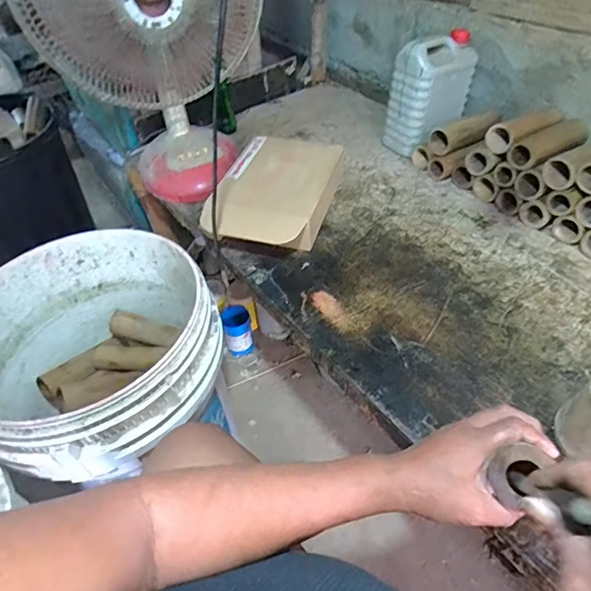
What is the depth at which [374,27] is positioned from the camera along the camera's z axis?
1.22 metres

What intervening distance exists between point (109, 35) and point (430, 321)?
67.9cm

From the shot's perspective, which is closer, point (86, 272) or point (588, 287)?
point (588, 287)

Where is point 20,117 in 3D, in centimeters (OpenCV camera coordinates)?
(-83.5, -54.0, 135.9)

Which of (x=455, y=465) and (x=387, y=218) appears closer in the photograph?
(x=455, y=465)

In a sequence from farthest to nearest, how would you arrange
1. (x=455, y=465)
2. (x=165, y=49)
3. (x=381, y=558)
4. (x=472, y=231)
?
(x=381, y=558), (x=472, y=231), (x=165, y=49), (x=455, y=465)

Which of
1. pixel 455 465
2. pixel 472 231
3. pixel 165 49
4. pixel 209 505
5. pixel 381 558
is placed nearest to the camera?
pixel 209 505

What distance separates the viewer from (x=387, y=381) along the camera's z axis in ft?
2.08

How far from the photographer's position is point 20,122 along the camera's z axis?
1365mm

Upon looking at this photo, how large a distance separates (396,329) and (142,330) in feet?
1.83

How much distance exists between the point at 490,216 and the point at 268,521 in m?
0.75

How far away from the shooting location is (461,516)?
1.257ft

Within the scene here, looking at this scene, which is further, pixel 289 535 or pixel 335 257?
pixel 335 257

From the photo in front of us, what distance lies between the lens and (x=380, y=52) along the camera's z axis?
1.24m

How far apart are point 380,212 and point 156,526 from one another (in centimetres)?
72.6

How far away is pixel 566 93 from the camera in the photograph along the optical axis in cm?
88.7

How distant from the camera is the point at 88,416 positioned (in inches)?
23.57

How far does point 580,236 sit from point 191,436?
760 mm

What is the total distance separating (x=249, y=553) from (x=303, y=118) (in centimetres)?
110.7

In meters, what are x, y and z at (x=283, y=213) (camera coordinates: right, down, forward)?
(-0.022, -0.151, 0.822)

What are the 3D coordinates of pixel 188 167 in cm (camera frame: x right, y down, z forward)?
(-23.0, -27.7, 96.4)

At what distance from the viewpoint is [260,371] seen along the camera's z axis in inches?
50.88

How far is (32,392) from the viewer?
0.91m
